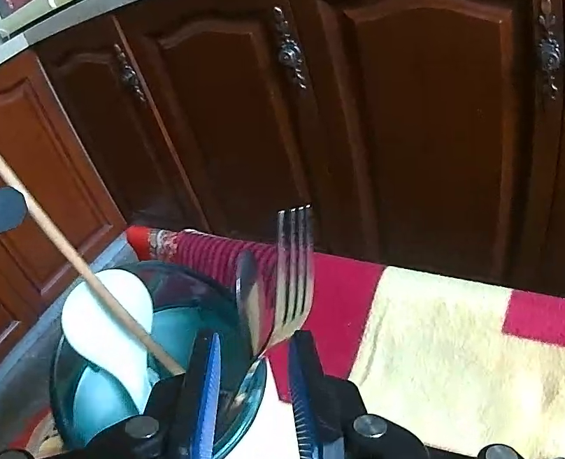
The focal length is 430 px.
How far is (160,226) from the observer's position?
127.5 cm

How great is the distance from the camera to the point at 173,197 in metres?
1.118

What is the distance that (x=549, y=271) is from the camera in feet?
2.251

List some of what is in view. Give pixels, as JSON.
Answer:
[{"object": "fork", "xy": [293, 271]}]

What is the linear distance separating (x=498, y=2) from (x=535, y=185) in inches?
11.46

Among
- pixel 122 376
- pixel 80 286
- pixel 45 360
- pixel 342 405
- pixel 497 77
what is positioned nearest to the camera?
pixel 342 405

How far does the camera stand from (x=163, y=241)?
42.2cm

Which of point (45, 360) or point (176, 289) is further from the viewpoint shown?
point (45, 360)

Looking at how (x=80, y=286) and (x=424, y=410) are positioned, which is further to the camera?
(x=424, y=410)

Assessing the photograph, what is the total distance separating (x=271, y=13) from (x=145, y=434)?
0.673 m

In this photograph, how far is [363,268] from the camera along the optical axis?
1.034 feet

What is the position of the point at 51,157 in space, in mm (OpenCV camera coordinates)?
(-654, -209, 1092)

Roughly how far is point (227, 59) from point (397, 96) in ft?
1.021

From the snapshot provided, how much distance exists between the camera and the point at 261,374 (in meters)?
0.196

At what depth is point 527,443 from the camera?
223 millimetres

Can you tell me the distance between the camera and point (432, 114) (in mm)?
621

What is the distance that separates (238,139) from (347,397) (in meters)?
0.813

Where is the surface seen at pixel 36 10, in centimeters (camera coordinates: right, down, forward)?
(-77.3, -71.7, 109.1)
